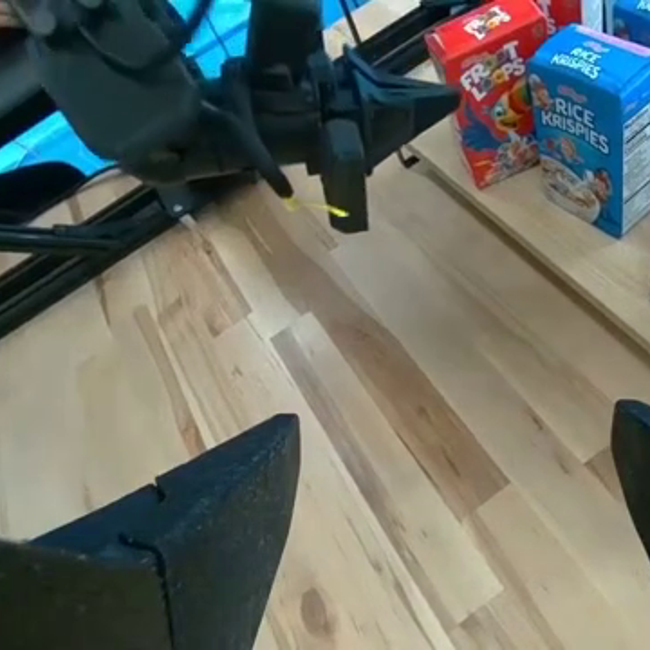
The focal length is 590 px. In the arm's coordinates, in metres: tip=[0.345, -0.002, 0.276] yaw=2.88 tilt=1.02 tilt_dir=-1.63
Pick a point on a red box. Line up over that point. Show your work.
Red box: at (482, 46)
Where the gripper would land: (573, 644)
Error right in the image ≈ 0.012 m, after correcting for the viewing angle (in raw pixels, the point is left of the landing spot)
Error up in the image ≈ 0.291 m
Image right, in the arm's axes = (cos(yaw), sin(yaw)) = (cos(2.88), sin(2.88)) = (-0.966, 0.259)
Image up, in the arm's axes = (-sin(yaw), cos(yaw)) = (-0.259, -0.966)
Move = error right × image right + error up × image up = 0.012 × (-0.966, 0.259) + 0.291 × (-0.259, -0.966) = (-0.087, -0.278) m
Target = tip + move = (0.345, -0.002) + (-0.087, -0.278) = (0.258, -0.280) m
Length of the move = √((-0.087)² + (-0.278)²) = 0.291 m
Lined up to begin with (within 0.02 m)? 0.291 ≥ 0.02, so no
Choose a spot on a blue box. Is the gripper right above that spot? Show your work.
Blue box: at (598, 78)
Where the gripper would land: (573, 644)
Error right in the image ≈ 0.068 m
Error up in the image ≈ 0.234 m
Image right, in the arm's axes = (cos(yaw), sin(yaw)) = (cos(2.88), sin(2.88)) = (-0.966, 0.259)
Image up, in the arm's axes = (-sin(yaw), cos(yaw)) = (-0.259, -0.966)
Move = error right × image right + error up × image up = 0.068 × (-0.966, 0.259) + 0.234 × (-0.259, -0.966) = (-0.126, -0.208) m
Target = tip + move = (0.345, -0.002) + (-0.126, -0.208) = (0.219, -0.210) m
Length of the move = √((-0.126)² + (-0.208)²) = 0.243 m
Lined up (within 0.02 m)? 0.243 ≥ 0.02, so no
